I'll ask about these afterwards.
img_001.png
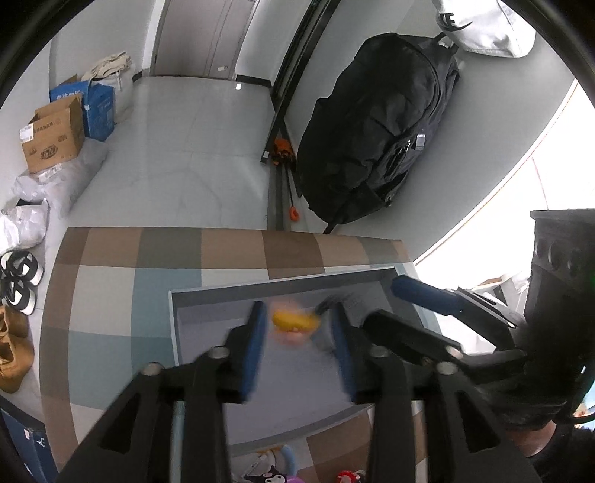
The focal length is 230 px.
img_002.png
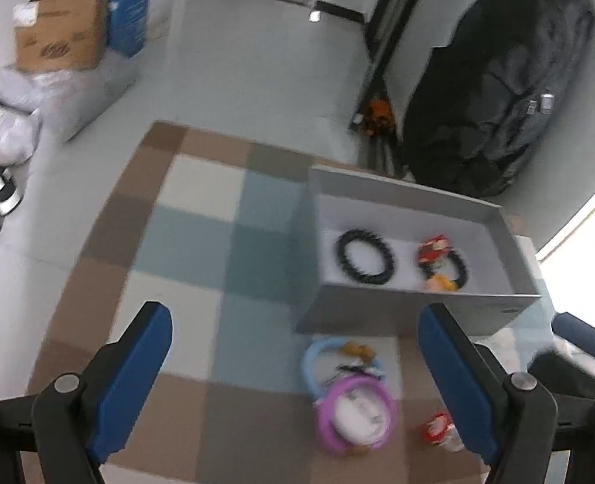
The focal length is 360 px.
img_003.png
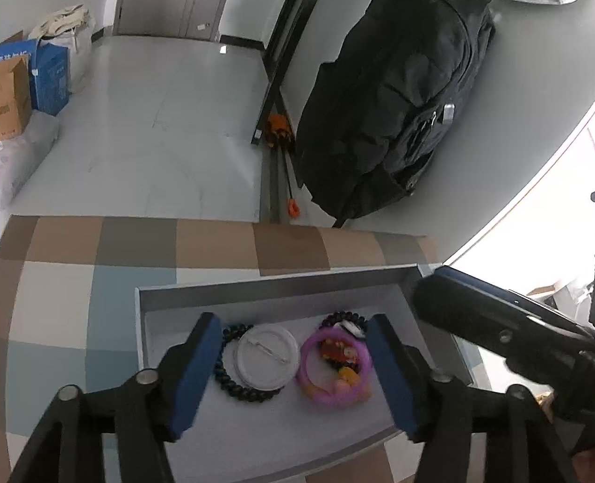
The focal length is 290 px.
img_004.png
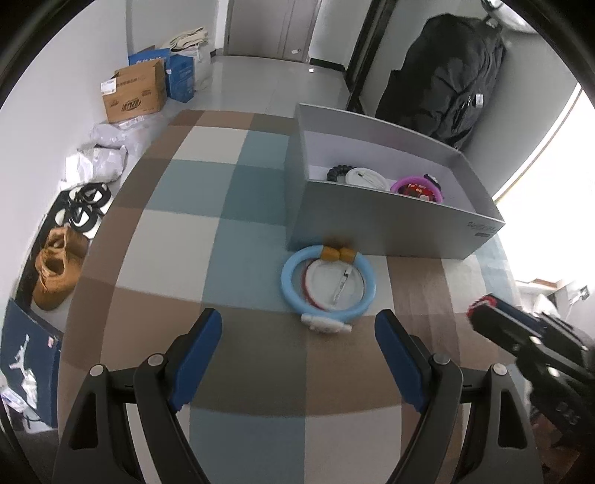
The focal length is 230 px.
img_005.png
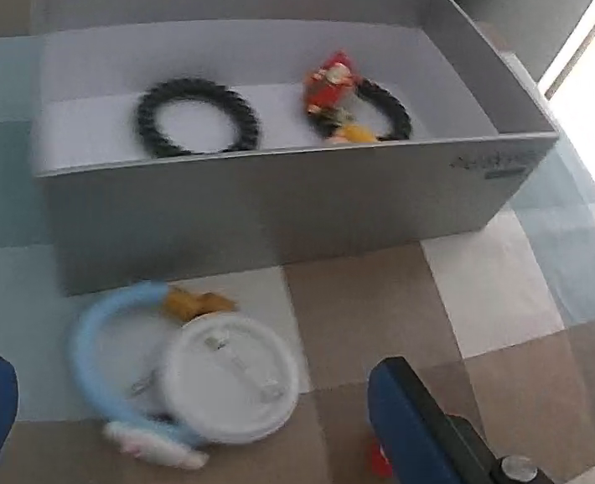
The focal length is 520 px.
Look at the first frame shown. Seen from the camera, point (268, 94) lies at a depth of 168 cm.
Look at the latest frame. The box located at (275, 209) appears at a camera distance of 15 cm.
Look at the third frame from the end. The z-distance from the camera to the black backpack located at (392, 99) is 34 cm.
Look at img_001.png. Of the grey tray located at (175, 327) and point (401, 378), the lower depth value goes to point (401, 378).
